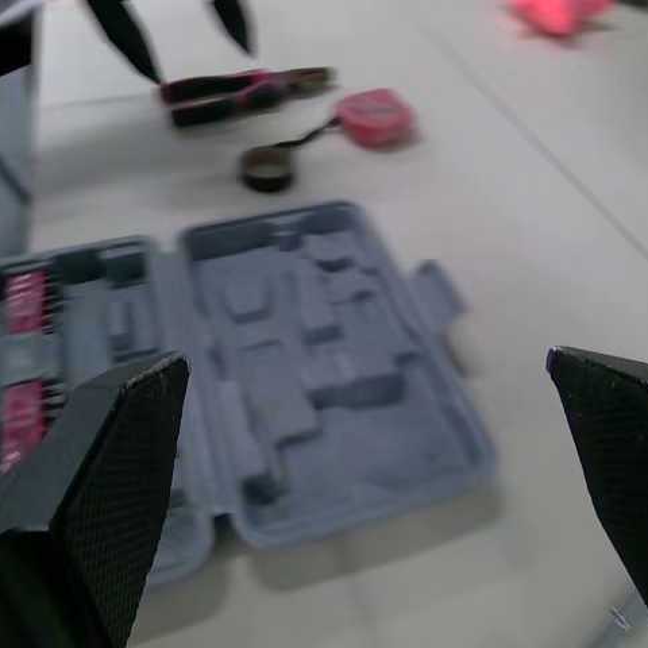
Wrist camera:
- Along the horizontal axis of the image, is the dark tape roll left or right of the pink tape measure?
- Left
- Is a gripper opening of 8 cm too small to fit around the dark tape roll? Reply YES or NO.
- NO
